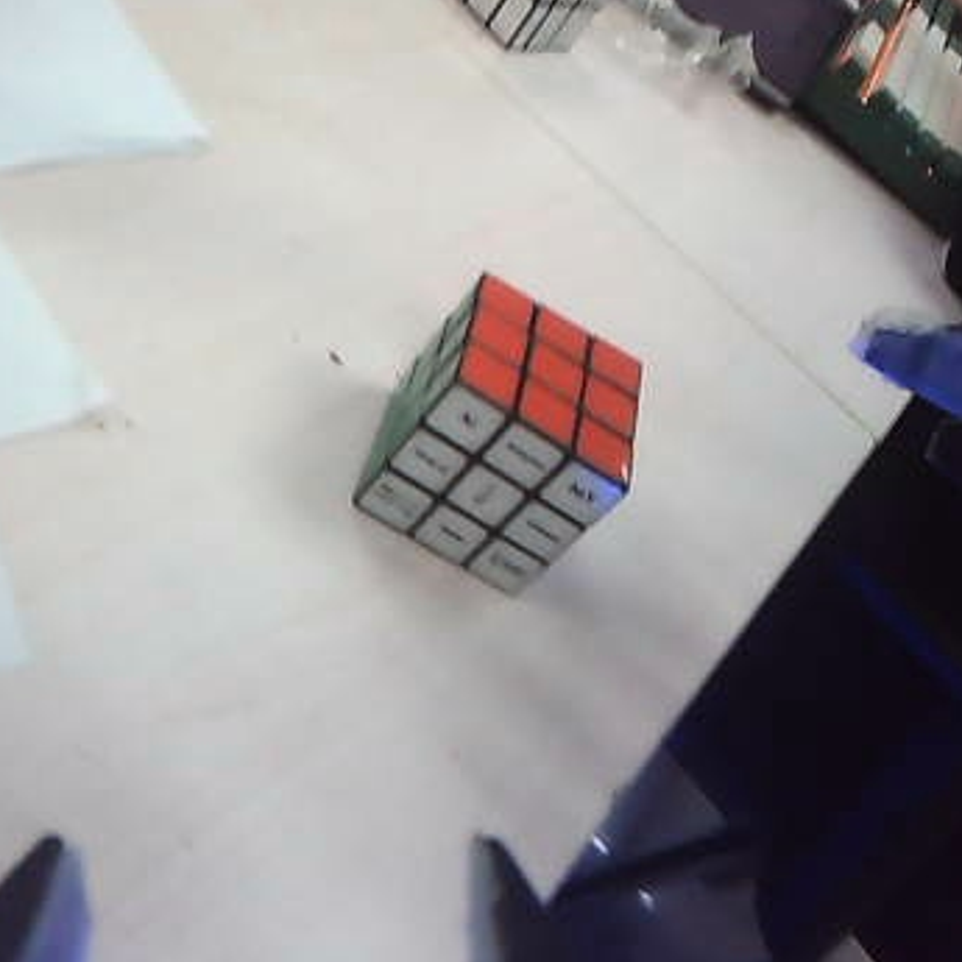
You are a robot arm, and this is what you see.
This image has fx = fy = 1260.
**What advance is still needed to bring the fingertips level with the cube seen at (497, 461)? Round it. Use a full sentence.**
The approach depth from the fingertips to the cube seen at (497, 461) is about 9 inches.

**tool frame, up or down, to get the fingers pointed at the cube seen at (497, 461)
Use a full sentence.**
For pointing at the cube seen at (497, 461), the required vertical shift in the end effector's frame is down.

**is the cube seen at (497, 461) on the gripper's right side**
yes

